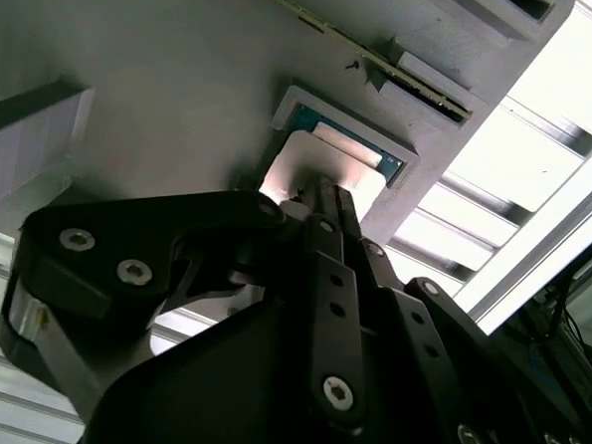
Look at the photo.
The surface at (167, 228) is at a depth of 3.5 in.
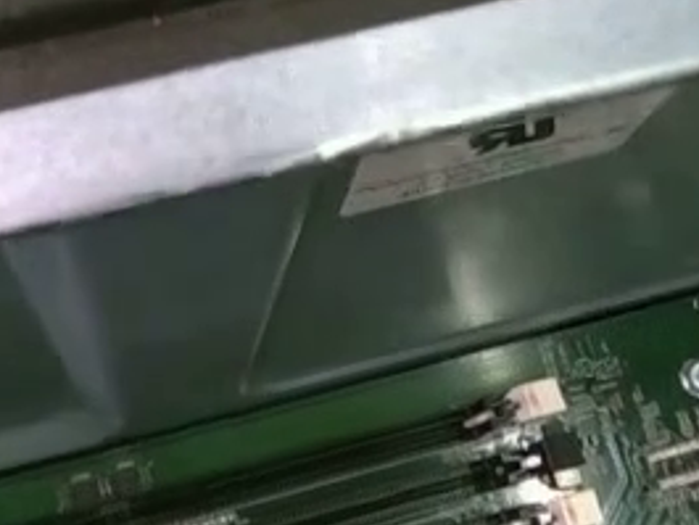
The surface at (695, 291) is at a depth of 8.6 in.
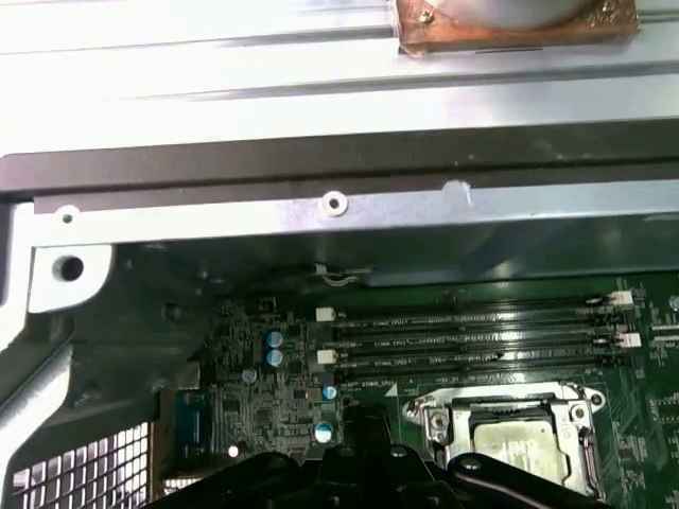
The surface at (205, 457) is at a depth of 8.2 in.
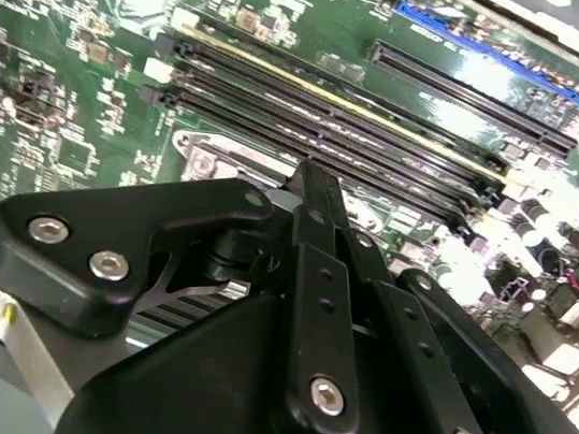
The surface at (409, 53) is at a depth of 6.6 in.
